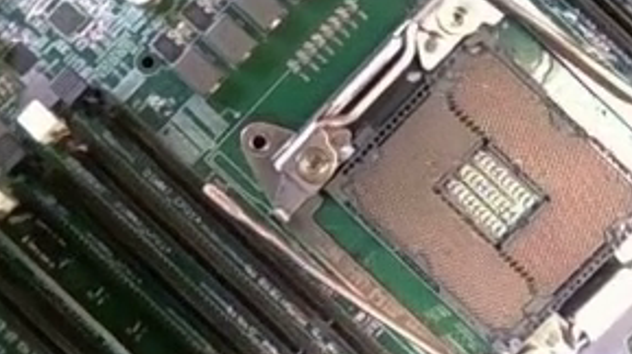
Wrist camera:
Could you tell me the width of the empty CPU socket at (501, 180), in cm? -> It's about 5.9 centimeters across.
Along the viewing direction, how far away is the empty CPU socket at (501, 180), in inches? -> Its depth is about 7.8 inches.
